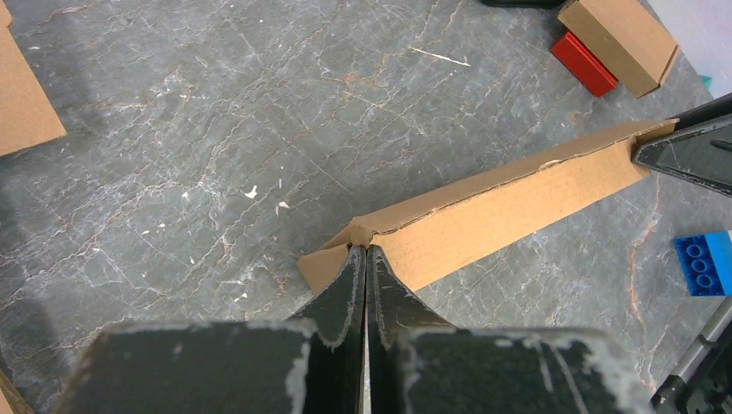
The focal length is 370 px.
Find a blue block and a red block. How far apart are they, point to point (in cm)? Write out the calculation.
Blue block: pixel (705, 249), depth ~ 39.0 cm
Red block: pixel (588, 69), depth ~ 41.2 cm
Difference in the image plane ~ 22.8 cm
Depth difference = 41.2 - 39.0 = 2.2 cm
Distance = sqrt(difference in the image plane**2 + depth difference**2) = sqrt(22.8**2 + 2.2**2) = 22.9 cm
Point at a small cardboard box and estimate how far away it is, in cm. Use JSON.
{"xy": [31, 127], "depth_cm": 20.1}
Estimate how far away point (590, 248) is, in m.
0.373
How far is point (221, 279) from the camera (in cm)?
26.1
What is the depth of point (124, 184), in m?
0.256
